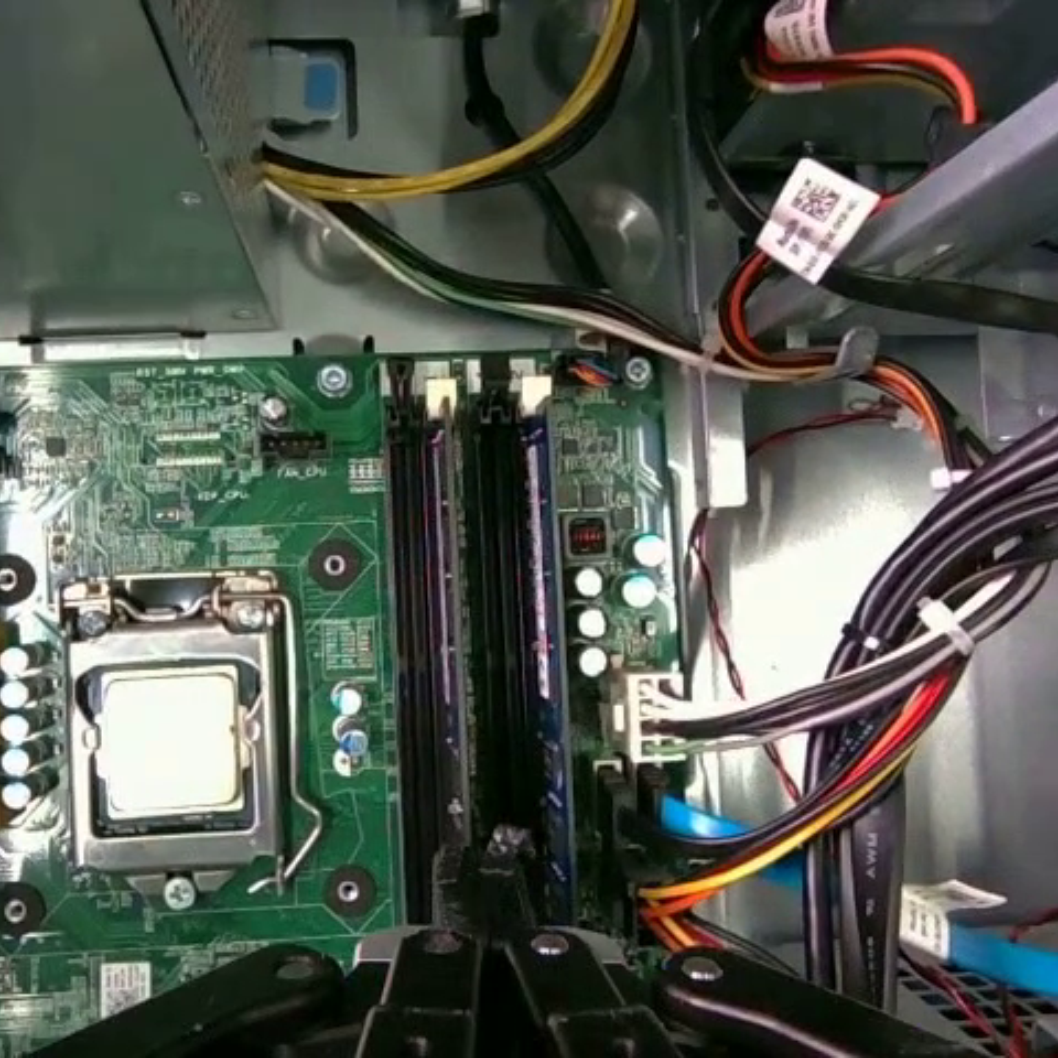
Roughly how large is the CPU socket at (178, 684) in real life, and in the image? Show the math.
Actual span ≈ 6.6 cm
Edges: (174, 577), (187, 869)
Span in pixels = sqrt((187 - 174)^2 + (869 - 577)^2) = 292 px
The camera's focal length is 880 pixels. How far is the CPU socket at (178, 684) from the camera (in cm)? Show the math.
Depth = focal length * actual span / span in pixels = 880 * 6.6 / 292 = 19.9 cm
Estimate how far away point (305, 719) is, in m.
0.203
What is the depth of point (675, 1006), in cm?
9.6
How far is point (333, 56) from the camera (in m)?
0.222
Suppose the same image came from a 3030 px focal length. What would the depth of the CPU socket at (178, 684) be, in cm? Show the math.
Depth = focal length * actual span / span in pixels = 3030 * 6.6 / 292 = 68.5 cm
